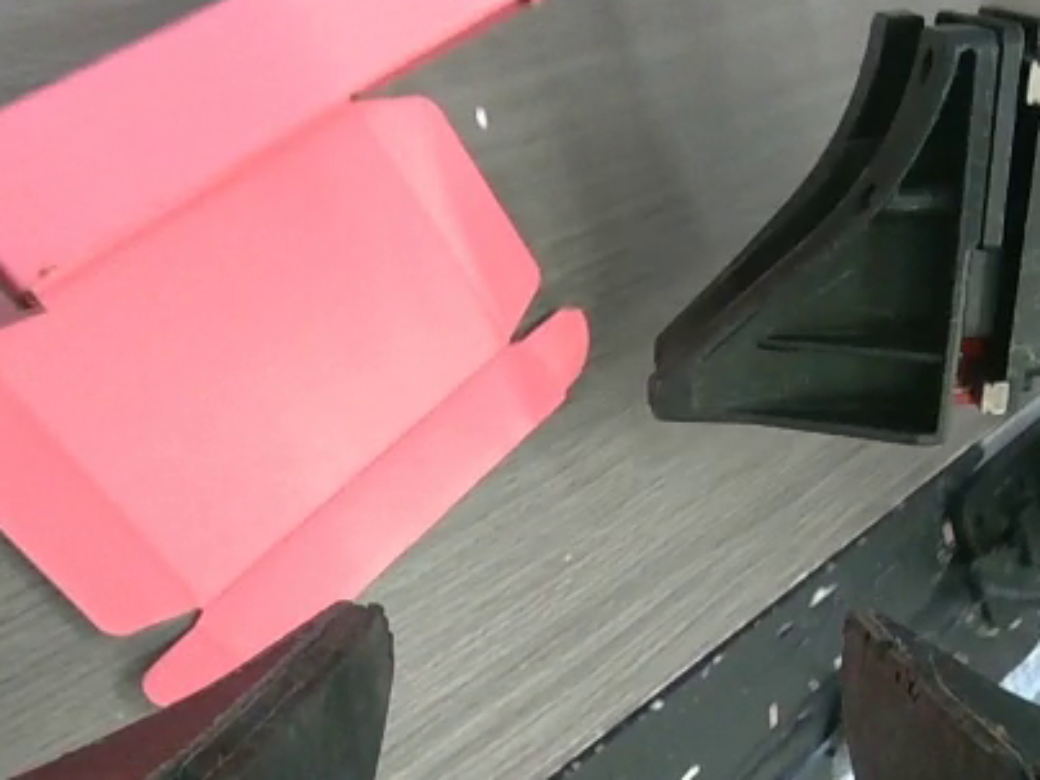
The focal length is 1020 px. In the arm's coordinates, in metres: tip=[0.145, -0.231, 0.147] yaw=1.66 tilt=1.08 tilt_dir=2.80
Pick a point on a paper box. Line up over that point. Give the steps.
Paper box: pixel (222, 356)
Going straight down, the gripper lands at: (278, 596)
Gap right in the picture ≈ -0.016 m
Gap up in the picture ≈ 0.060 m
Picture right, in the arm's axes = (cos(yaw), sin(yaw)) = (cos(1.66), sin(1.66)) = (-0.089, 0.996)
Picture up, in the arm's axes = (-sin(yaw), cos(yaw)) = (-0.996, -0.089)
Move = gap right × picture right + gap up × picture up = -0.016 × (-0.089, 0.996) + 0.060 × (-0.996, -0.089) = (-0.058, -0.021) m
Goal = tip + move = (0.145, -0.231) + (-0.058, -0.021) = (0.087, -0.252) m
Length of the move = √((-0.058)² + (-0.021)²) = 0.062 m
Already lined up (within 0.02 m)? 0.062 ≥ 0.02, so no
